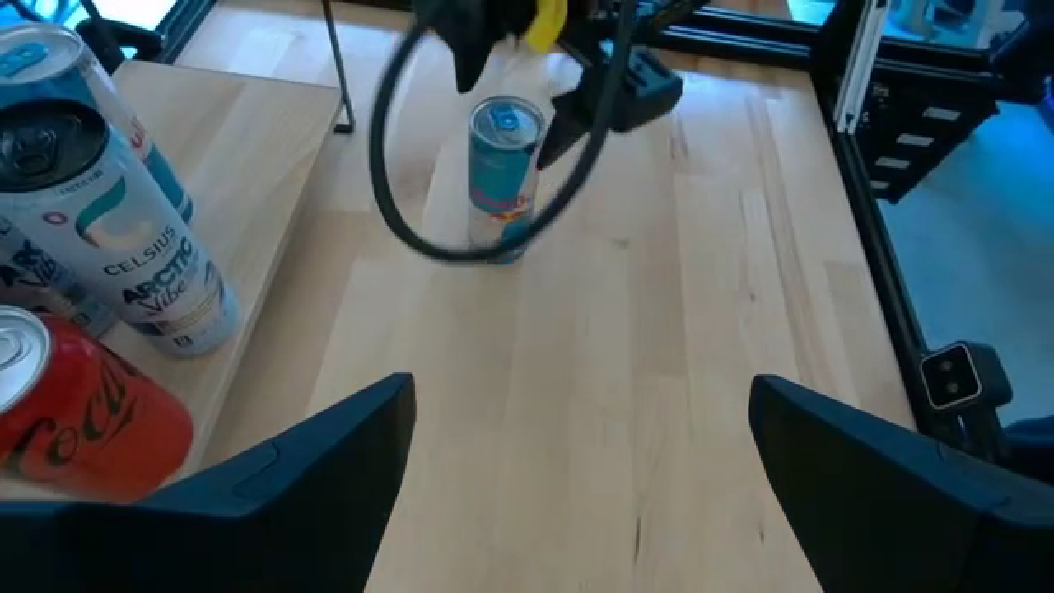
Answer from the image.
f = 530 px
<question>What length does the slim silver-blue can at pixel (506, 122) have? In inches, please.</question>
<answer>4.3</answer>
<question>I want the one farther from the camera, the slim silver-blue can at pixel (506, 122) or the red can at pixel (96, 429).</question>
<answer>slim silver-blue can</answer>
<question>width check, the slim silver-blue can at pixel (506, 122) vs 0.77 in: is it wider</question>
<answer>Yep.</answer>
